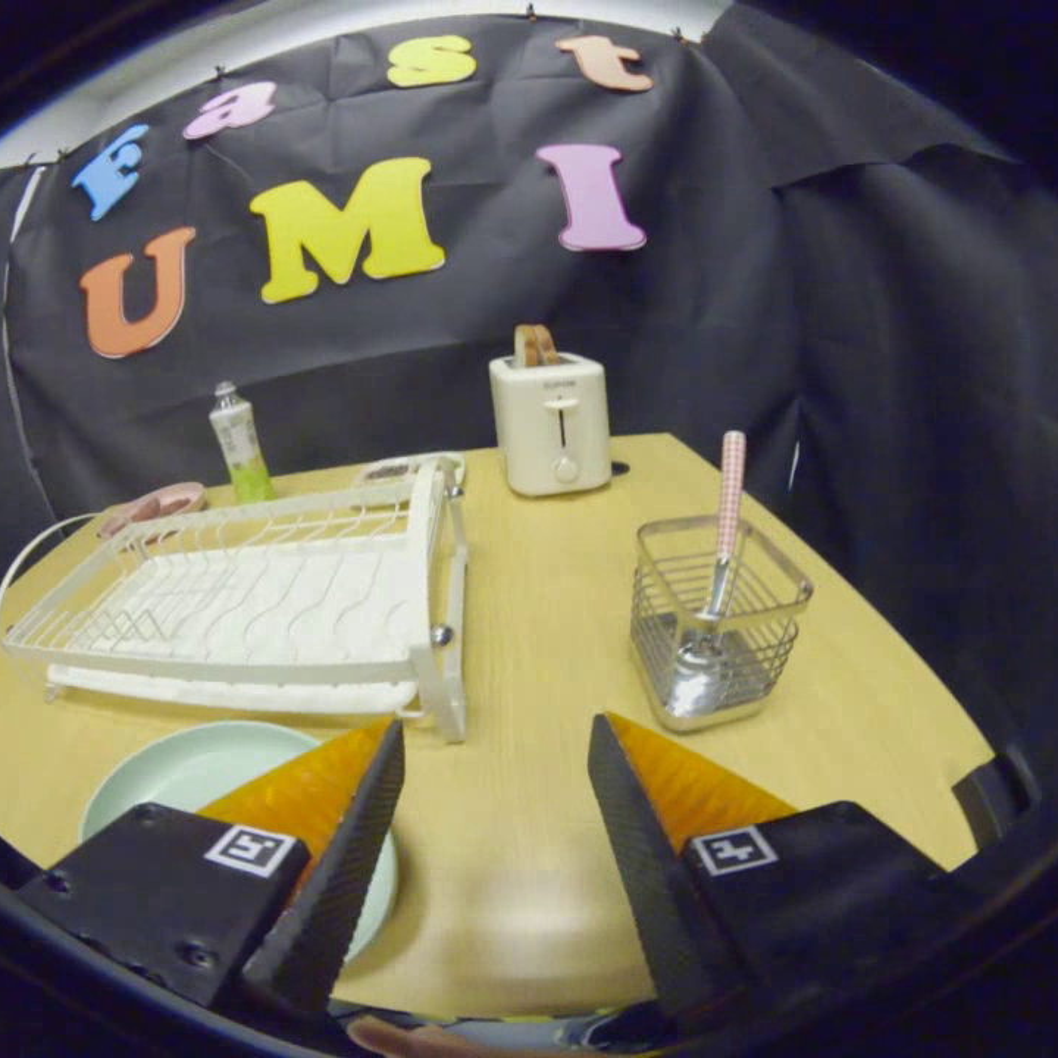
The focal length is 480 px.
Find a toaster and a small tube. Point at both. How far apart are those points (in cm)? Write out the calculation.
Toaster: at (550, 422), depth ≈ 50.1 cm
Small tube: at (240, 443), depth ≈ 58.1 cm
Offset in the image plane ≈ 42.2 cm
Depth offset = 58.1 − 50.1 = 8.0 cm
Straight-line distance = √(offset in the image plane² + depth offset²) = √(42.2² + 8.0²) = 43.0 cm
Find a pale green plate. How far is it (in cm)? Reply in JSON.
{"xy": [194, 770], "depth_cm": 21.5}
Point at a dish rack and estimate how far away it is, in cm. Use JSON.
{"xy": [254, 603], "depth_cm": 38.2}
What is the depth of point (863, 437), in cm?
62.8
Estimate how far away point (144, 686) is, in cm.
25.8
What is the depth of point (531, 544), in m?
0.47
